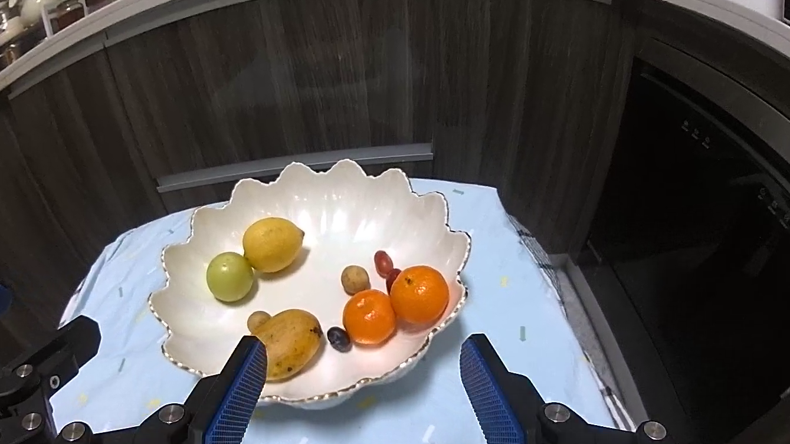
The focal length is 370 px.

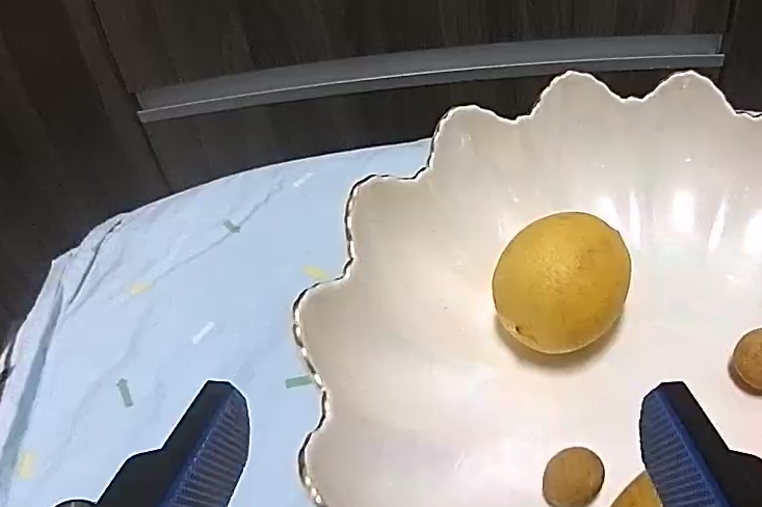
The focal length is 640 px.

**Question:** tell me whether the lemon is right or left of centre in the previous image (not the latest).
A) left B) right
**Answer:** A)

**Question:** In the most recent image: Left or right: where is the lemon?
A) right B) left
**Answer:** A)

